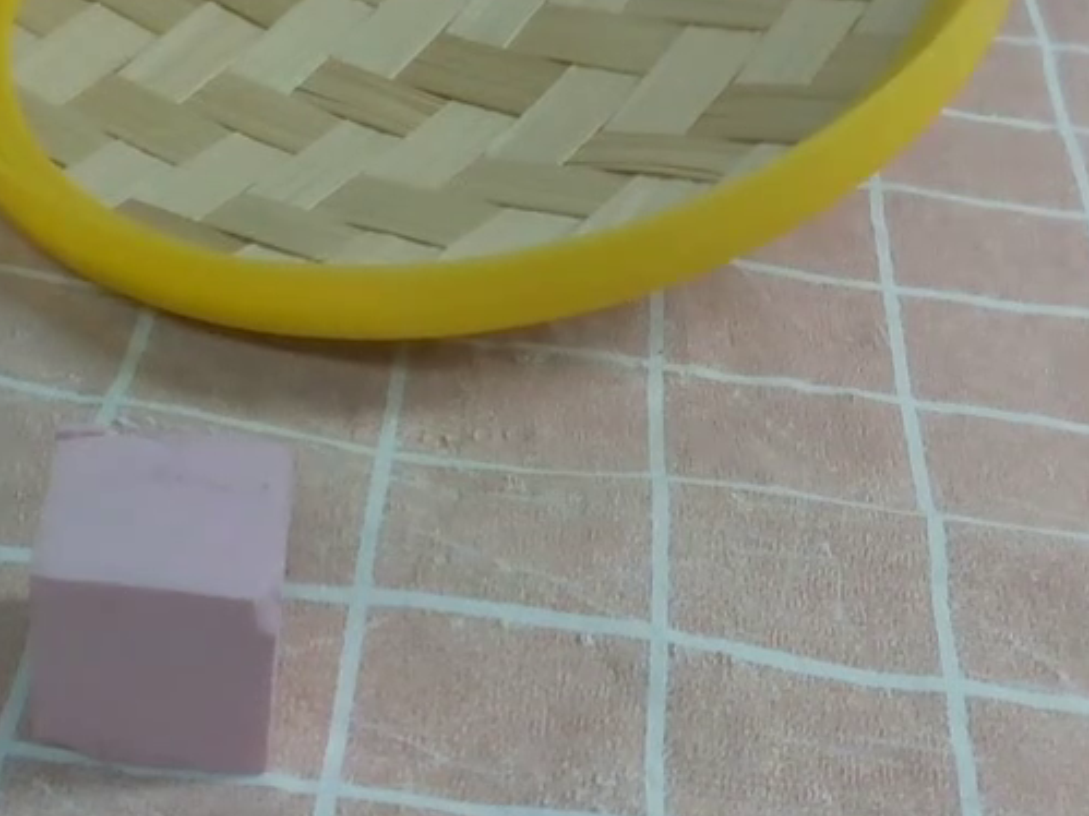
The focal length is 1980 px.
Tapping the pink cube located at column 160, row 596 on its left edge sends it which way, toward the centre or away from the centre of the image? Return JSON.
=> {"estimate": "toward the centre"}
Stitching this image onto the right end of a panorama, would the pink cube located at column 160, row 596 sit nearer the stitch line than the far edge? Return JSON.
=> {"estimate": "yes"}
